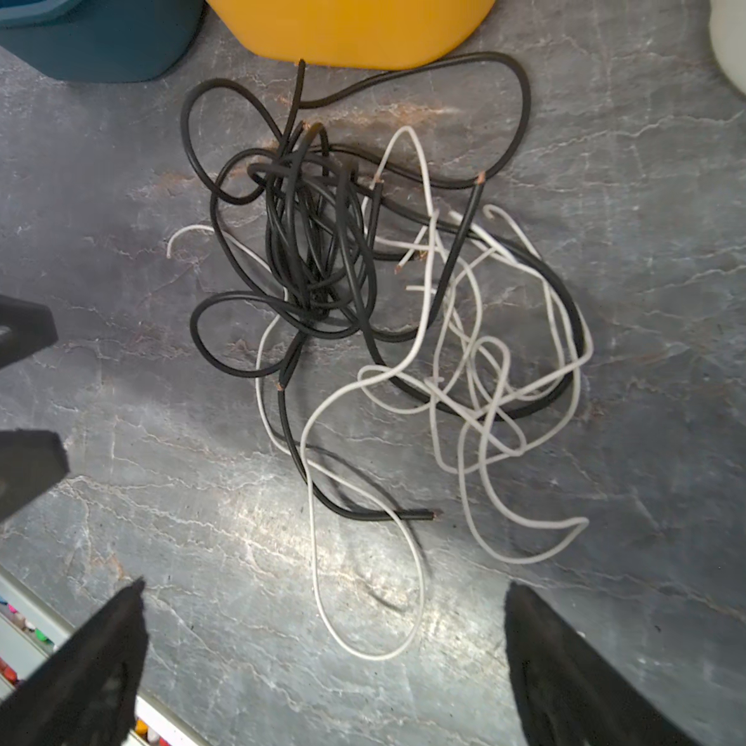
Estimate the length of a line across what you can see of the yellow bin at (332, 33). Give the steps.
True size ~ 11.1 cm
Opposite edges: (234, 34), (469, 34)
Size in pixels = 469 - 234 = 235 px
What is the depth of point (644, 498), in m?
0.152
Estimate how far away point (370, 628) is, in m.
0.182
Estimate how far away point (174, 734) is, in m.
0.215
